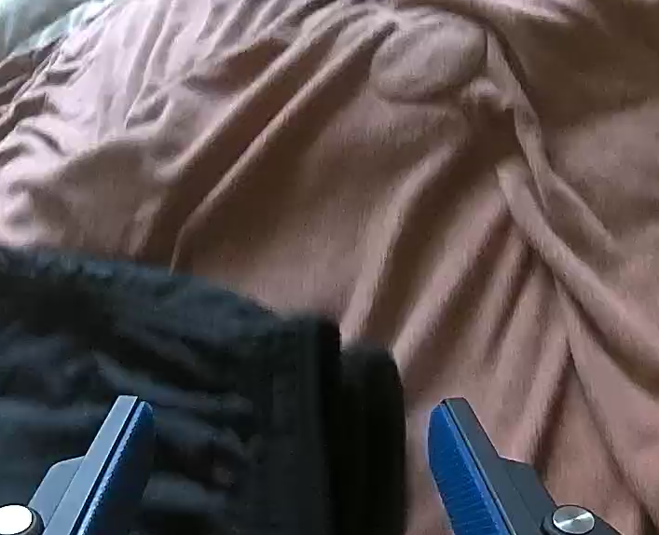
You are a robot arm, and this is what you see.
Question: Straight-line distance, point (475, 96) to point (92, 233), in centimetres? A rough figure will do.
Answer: roughly 18 centimetres

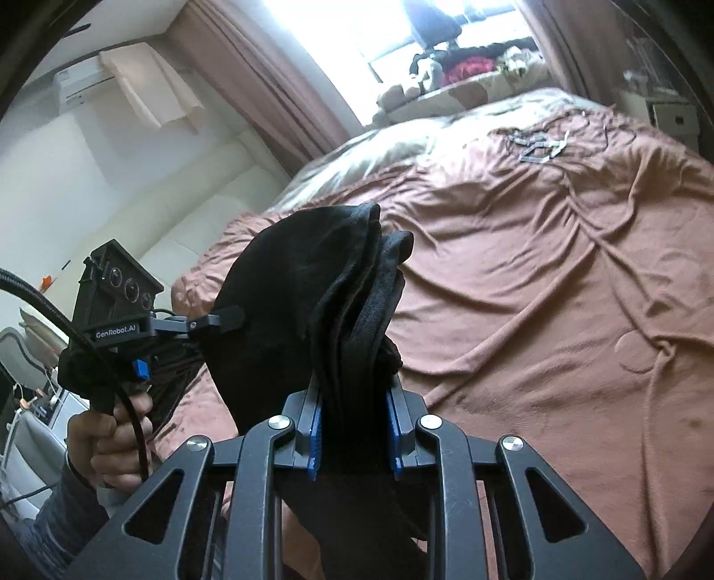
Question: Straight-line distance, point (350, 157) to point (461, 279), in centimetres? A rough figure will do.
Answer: roughly 89 centimetres

